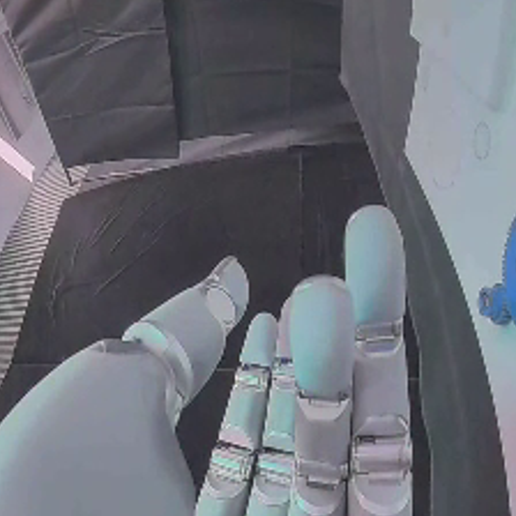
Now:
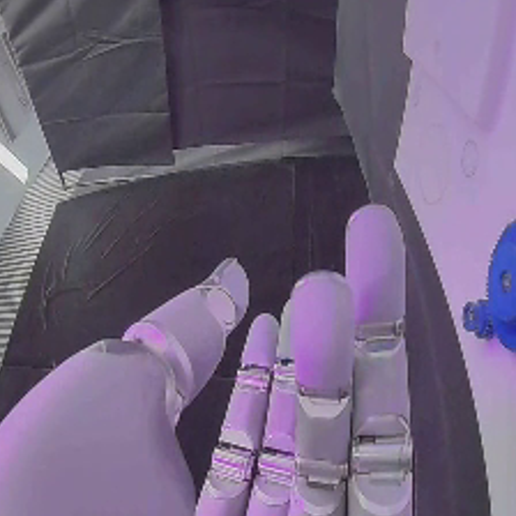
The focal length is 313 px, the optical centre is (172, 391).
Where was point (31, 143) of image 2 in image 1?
[36, 141]
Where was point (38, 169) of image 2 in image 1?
[43, 166]
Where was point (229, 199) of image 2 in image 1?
[236, 190]
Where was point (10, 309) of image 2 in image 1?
[18, 307]
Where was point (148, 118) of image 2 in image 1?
[153, 111]
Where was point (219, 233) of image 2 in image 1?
[226, 225]
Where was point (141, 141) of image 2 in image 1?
[147, 134]
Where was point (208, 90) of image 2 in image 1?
[213, 81]
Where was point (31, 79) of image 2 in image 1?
[34, 77]
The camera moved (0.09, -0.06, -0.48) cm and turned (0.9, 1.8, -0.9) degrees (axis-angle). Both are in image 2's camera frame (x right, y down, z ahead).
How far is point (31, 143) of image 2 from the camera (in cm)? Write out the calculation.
Same point in image 1: (36, 141)
Lens distortion: too large to triangulate
Estimated depth ≈ 208.2 cm
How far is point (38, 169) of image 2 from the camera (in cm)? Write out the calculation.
Same point in image 1: (43, 166)
Lens distortion: too large to triangulate
Estimated depth ≈ 183.0 cm
